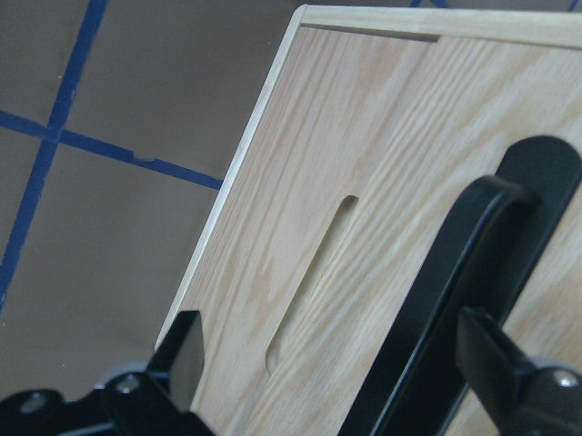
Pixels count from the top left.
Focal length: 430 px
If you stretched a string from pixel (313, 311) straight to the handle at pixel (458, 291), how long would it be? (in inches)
4.2

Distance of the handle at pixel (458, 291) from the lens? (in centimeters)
14.3

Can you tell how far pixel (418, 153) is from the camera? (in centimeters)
20.4

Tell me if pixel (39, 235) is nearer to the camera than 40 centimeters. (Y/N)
Y

